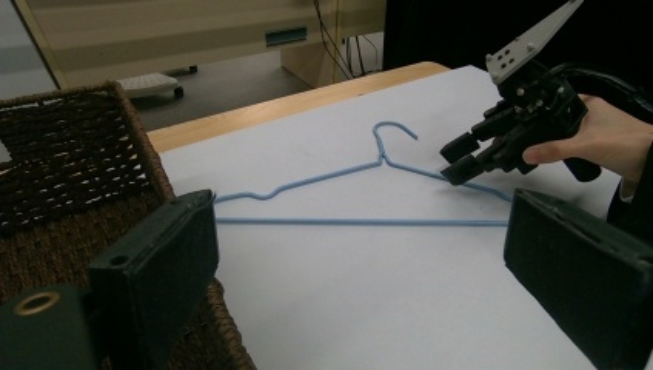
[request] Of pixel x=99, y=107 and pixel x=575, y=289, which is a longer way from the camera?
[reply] pixel x=99, y=107
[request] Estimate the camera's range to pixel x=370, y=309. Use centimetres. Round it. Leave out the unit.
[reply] 26
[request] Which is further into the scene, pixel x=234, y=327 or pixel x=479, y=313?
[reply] pixel x=479, y=313
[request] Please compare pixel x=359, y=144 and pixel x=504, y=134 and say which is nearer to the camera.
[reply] pixel x=504, y=134
